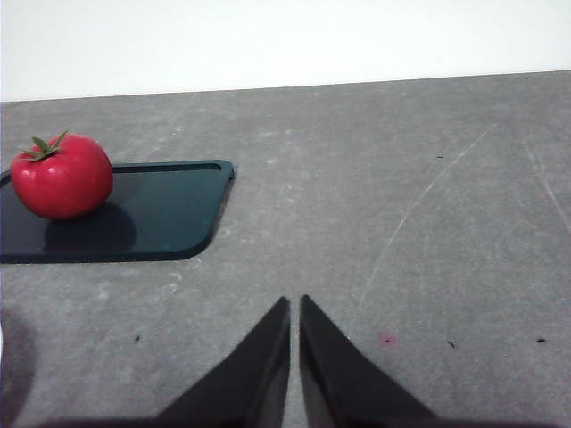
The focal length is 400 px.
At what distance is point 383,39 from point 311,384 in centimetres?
63.7

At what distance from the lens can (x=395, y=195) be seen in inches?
14.92

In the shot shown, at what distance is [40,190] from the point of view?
33.9 centimetres

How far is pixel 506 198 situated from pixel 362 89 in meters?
0.346

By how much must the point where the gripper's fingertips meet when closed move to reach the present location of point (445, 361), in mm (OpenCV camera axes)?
(86, 55, 108)

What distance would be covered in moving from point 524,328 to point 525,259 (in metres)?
0.067

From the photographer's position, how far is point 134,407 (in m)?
0.221

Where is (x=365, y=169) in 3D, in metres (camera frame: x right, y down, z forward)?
(0.077, -0.046, 0.425)

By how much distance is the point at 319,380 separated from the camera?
0.084 m

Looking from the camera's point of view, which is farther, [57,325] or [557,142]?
[557,142]

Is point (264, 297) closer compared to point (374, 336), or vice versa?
point (374, 336)

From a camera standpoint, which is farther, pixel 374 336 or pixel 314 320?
pixel 374 336

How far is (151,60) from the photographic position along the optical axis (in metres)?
0.668

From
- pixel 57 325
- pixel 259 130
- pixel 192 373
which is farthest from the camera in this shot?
pixel 259 130

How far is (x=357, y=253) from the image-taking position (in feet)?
1.030

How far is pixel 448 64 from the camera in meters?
0.651

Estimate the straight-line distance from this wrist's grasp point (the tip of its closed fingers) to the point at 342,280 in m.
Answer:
0.172

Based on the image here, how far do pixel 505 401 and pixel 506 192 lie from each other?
0.217m

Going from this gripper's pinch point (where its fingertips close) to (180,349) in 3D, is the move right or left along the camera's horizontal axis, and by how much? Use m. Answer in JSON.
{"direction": "left", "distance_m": 0.071}

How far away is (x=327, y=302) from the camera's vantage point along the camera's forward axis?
0.899 feet

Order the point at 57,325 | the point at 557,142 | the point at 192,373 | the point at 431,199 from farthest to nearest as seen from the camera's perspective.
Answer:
the point at 557,142 > the point at 431,199 > the point at 57,325 > the point at 192,373

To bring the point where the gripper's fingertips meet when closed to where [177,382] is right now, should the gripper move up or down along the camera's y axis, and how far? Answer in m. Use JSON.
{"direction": "down", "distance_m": 0.068}

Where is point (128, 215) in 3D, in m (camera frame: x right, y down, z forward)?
(-0.152, 0.002, 0.376)

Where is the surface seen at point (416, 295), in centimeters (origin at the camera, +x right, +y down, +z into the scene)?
(8.4, 5.6, 27.4)

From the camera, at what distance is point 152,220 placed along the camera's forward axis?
1.199 ft

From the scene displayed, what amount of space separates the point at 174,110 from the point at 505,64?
0.529 m

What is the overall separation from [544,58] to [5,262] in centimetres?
76.2
